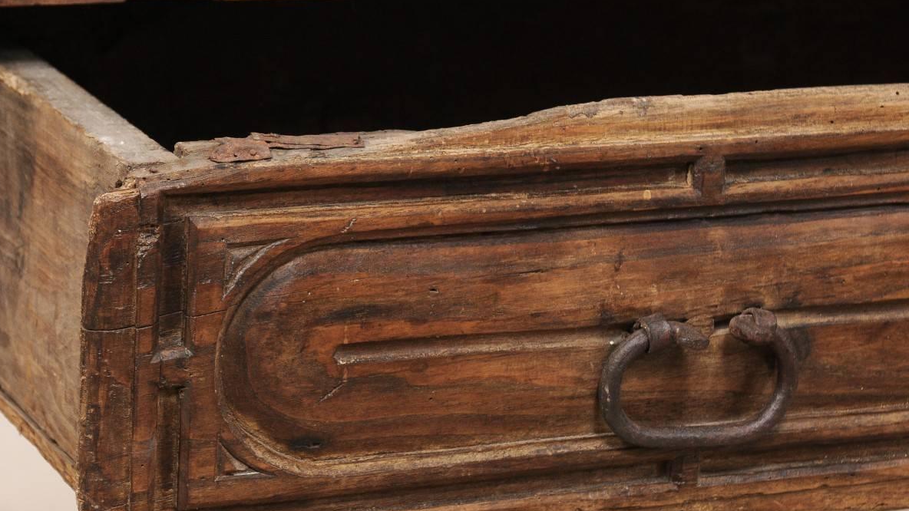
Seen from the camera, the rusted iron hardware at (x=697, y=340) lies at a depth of 1.43m.
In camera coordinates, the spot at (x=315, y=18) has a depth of 1.85m.
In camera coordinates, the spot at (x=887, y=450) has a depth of 1.52m.
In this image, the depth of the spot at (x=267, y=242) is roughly 1.35m.
